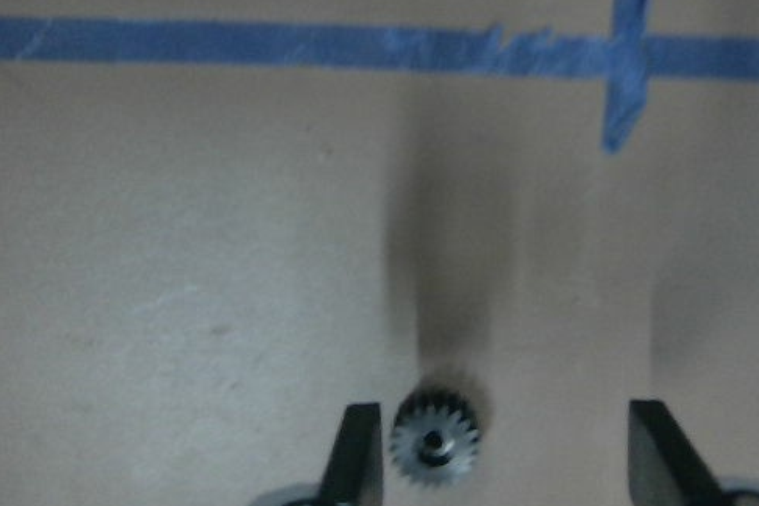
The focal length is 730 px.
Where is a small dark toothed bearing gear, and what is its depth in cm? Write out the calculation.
Pixel: (434, 436)
Edge pixels: (435, 389), (435, 484)
Apparent size = 484 - 389 = 95 px
Real size ≈ 2.3 cm
Depth = focal length × real size / apparent size = 730 × 2.3 / 95 = 17.7 cm
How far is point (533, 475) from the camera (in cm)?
18.6
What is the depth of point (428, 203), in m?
0.18
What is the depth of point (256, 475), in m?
0.19
